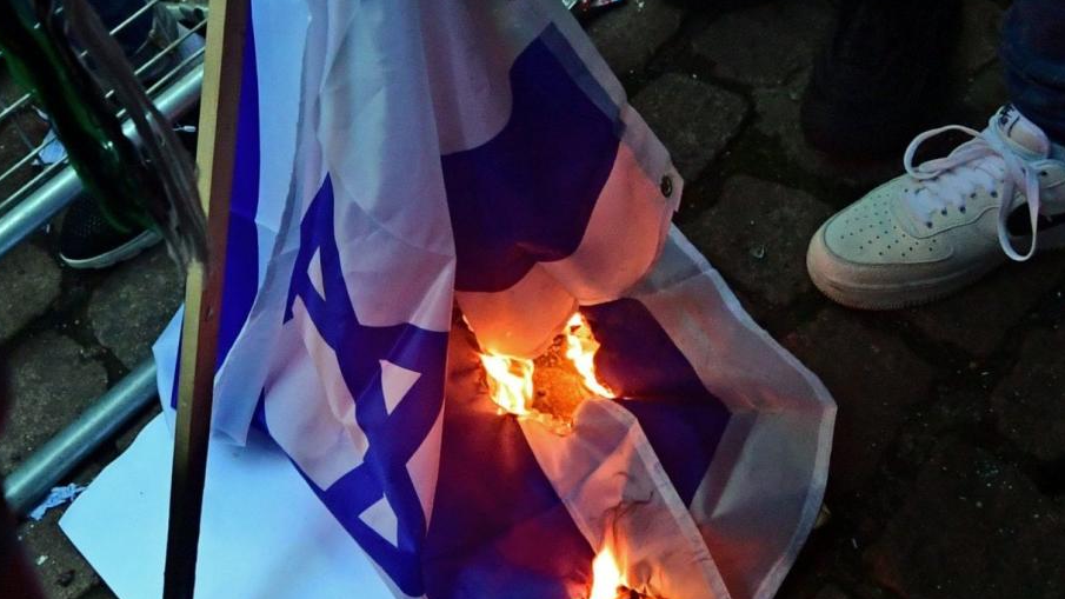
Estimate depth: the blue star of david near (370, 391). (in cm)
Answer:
126.2 cm
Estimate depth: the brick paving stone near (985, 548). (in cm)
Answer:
133.0 cm
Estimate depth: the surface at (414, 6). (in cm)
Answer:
116.9 cm
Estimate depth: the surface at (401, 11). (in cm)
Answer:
116.5 cm
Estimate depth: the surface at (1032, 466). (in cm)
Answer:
136.6 cm
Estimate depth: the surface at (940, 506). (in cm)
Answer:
135.6 cm
